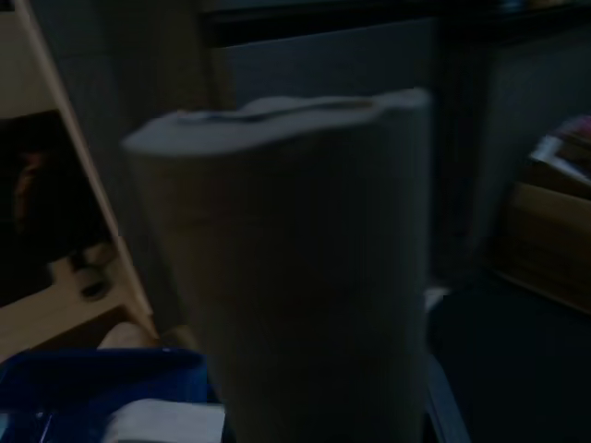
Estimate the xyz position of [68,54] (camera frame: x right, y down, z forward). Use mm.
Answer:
(-495, -359, 820)

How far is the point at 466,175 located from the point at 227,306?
3.509ft

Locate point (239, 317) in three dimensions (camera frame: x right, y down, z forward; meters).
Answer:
(-0.012, 0.022, 0.084)

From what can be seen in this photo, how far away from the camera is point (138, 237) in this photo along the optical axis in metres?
1.021

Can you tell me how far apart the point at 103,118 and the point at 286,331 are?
96.5 centimetres

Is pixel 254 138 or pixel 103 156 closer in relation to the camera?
pixel 254 138

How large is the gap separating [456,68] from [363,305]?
0.999 meters

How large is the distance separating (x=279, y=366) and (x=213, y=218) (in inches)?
1.51

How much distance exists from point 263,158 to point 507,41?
3.470 feet

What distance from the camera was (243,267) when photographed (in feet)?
0.263

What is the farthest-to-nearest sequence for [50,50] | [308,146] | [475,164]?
[475,164]
[50,50]
[308,146]

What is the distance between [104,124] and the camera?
2.941ft

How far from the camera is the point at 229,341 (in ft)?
0.297

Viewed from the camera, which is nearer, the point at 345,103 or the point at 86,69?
the point at 345,103

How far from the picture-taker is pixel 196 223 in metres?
0.091

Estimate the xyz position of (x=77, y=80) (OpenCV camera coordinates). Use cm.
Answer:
(-49.0, -31.1, 84.2)

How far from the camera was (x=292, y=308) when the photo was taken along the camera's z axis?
0.079 meters

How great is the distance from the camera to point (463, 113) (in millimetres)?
962

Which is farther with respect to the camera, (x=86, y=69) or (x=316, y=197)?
(x=86, y=69)

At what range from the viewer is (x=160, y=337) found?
1.148 m

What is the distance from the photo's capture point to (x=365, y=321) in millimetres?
81

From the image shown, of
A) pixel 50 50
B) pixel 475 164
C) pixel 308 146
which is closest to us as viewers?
pixel 308 146
